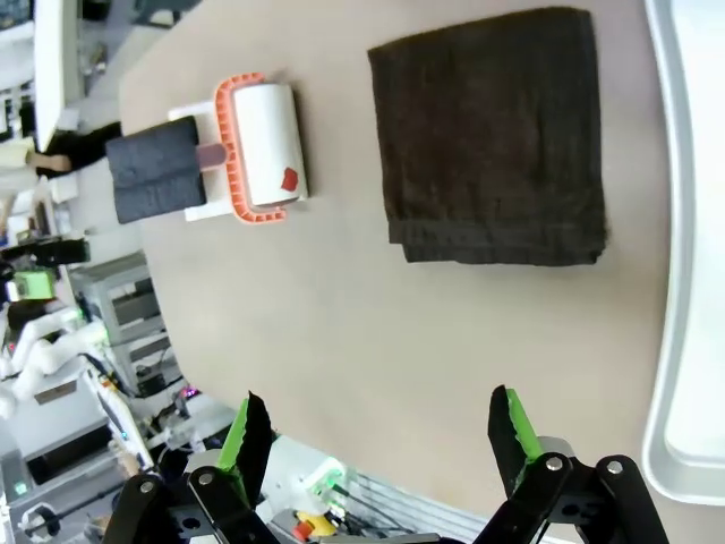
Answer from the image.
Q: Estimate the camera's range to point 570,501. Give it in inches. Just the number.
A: 3.2
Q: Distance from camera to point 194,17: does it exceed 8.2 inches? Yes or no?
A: Yes.
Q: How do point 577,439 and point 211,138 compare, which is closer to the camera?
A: point 577,439
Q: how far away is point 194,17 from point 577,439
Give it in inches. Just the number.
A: 24.3
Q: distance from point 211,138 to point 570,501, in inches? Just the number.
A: 14.9
